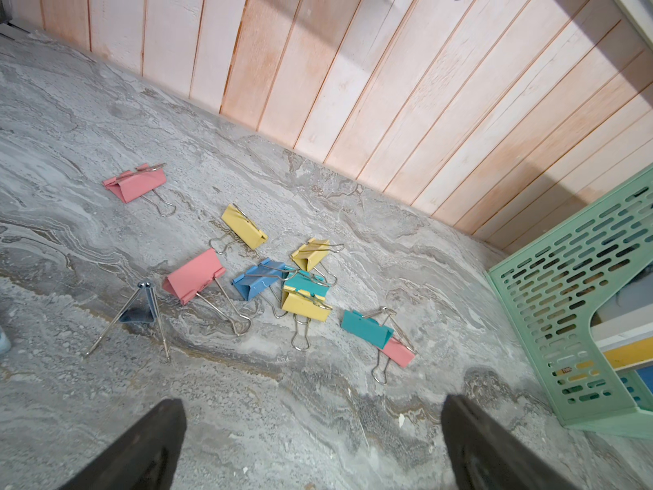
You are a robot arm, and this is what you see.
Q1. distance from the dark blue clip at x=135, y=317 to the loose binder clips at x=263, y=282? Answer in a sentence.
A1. The estimated distance from the loose binder clips at x=263, y=282 to the dark blue clip at x=135, y=317 is 10.7 cm.

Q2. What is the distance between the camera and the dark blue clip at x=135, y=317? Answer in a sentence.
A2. The dark blue clip at x=135, y=317 sits 19.2 cm from the camera.

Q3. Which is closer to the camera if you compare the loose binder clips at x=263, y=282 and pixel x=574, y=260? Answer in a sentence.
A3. Of the loose binder clips at x=263, y=282 and pixel x=574, y=260, the one in front from the camera's view is the loose binder clips at x=263, y=282.

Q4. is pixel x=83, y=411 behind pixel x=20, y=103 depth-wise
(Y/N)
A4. N

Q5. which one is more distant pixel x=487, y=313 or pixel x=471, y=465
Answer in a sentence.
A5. Of pixel x=487, y=313 and pixel x=471, y=465, the more distant from the viewpoint is pixel x=487, y=313.

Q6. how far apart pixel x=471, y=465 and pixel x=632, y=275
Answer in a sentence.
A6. The distance separating pixel x=471, y=465 and pixel x=632, y=275 is roughly 47.5 cm.

